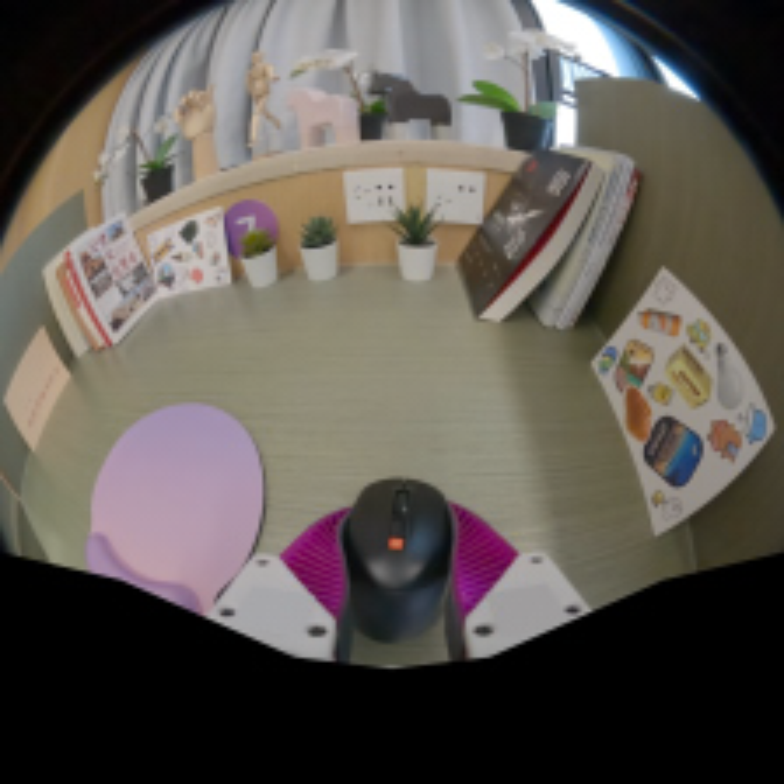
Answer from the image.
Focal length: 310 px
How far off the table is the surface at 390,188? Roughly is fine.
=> About 13 cm.
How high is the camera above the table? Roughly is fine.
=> About 20 cm.
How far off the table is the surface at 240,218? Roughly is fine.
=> About 11 cm.
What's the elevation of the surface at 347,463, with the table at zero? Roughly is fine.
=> About 0 cm.
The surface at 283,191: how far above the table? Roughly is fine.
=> About 15 cm.
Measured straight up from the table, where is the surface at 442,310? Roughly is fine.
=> About 0 cm.
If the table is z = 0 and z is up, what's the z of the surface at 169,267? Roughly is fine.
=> About 6 cm.
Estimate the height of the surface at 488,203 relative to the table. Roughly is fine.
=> About 11 cm.
